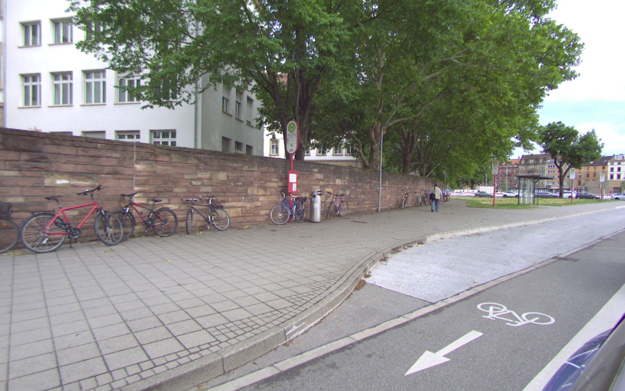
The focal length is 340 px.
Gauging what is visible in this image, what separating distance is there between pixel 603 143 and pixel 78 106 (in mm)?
62347

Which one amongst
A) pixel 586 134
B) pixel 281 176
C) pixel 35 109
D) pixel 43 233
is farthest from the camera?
pixel 586 134

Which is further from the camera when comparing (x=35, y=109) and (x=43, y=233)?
(x=35, y=109)

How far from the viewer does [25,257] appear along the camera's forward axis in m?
5.75

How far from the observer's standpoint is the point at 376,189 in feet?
60.9

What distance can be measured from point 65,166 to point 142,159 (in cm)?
163

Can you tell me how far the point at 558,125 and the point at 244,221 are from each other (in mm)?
54615

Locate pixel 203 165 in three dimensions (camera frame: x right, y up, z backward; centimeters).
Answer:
(-313, 82, -969)

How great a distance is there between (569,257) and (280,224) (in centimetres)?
795

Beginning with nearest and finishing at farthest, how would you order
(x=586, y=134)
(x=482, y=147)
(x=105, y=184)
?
(x=105, y=184) < (x=482, y=147) < (x=586, y=134)

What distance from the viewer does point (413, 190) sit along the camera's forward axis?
24.1m

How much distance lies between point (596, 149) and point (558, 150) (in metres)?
5.23

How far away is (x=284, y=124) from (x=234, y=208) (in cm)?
422

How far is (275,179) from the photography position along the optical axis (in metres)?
12.0

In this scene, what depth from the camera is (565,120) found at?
49.5 m

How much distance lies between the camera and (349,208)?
1615 cm

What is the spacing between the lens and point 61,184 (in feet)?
22.9

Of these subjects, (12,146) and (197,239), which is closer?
(12,146)

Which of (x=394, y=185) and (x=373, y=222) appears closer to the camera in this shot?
(x=373, y=222)

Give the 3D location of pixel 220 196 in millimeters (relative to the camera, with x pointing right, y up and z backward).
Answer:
(-2778, -21, -10144)

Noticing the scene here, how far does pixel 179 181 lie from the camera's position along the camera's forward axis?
29.8 feet

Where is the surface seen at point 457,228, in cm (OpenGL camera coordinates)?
(502, -111, -1201)

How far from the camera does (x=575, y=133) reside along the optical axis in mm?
48979
